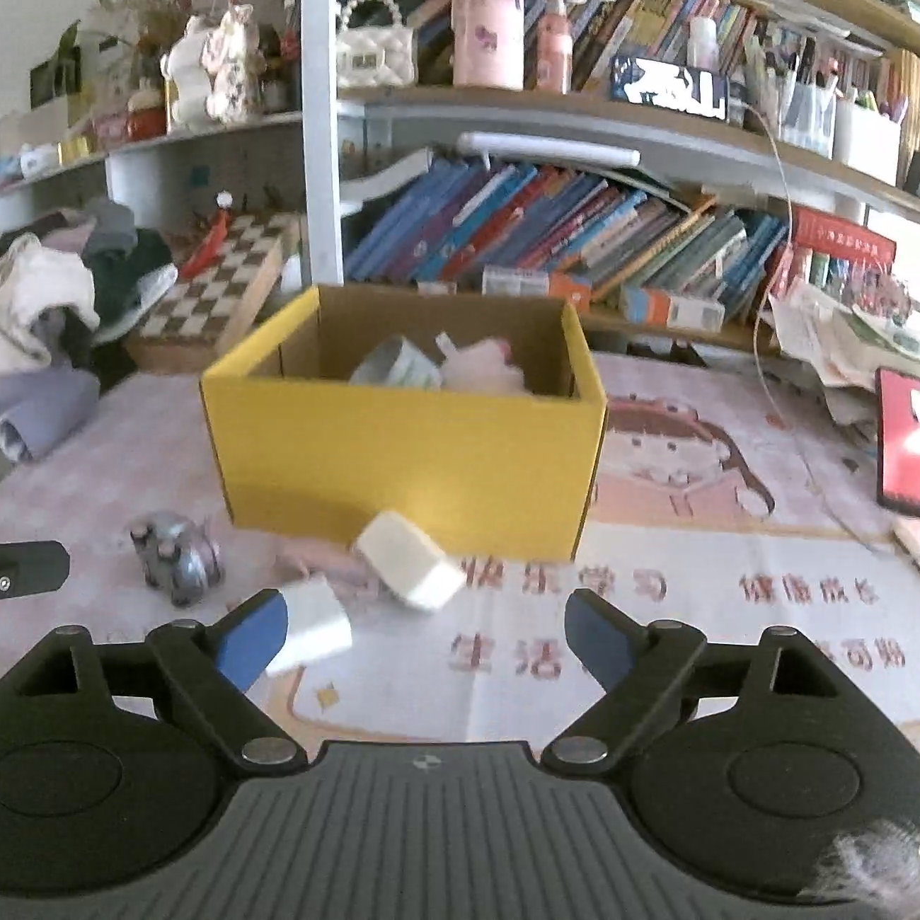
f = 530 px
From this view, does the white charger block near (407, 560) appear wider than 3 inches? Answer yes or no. no
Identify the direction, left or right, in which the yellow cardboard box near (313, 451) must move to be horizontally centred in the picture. right
